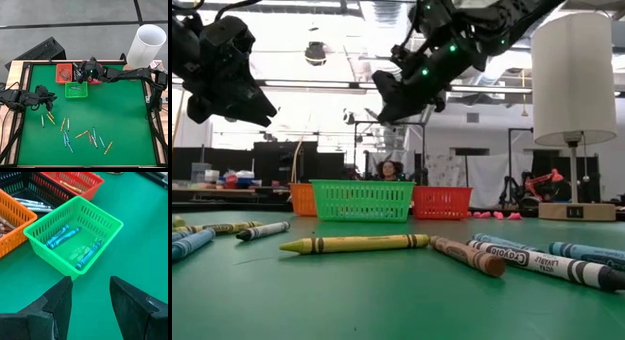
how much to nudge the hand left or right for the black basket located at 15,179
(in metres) Close to 0.151 m to the left.
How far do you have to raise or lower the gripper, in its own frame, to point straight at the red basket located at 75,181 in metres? 0.112 m up in the wrist view.
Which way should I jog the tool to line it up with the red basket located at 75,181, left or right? Confirmed: left.
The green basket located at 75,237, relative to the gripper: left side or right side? Easy: left.
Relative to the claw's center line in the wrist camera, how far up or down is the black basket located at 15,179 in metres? Approximately 0.106 m up.
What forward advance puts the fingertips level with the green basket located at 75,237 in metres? 0.217 m ahead.
